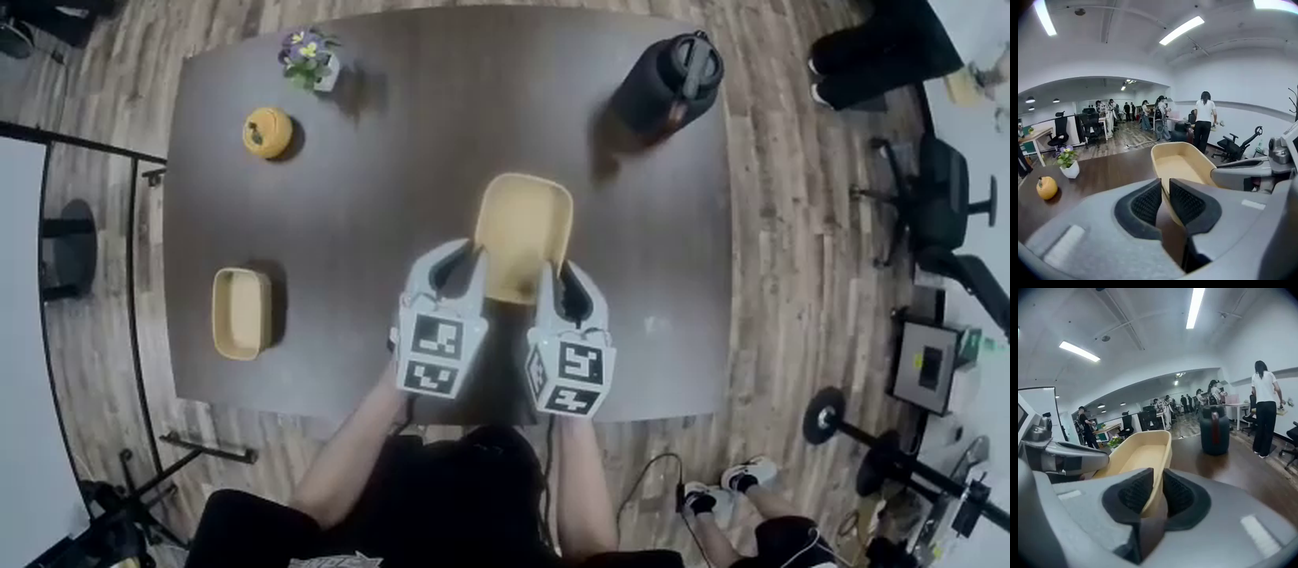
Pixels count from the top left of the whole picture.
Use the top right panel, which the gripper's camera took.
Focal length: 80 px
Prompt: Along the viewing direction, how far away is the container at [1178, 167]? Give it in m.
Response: I'd say 0.166 meters.

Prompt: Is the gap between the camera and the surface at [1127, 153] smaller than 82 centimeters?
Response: Yes.

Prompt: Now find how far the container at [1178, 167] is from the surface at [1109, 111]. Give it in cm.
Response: They're about 342.3 centimeters apart.

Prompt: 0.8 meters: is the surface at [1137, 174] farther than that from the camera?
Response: No.

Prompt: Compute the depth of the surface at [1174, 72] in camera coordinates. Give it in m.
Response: Roughly 2.848 meters.

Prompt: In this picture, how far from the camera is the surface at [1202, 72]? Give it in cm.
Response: 195.2 centimeters.

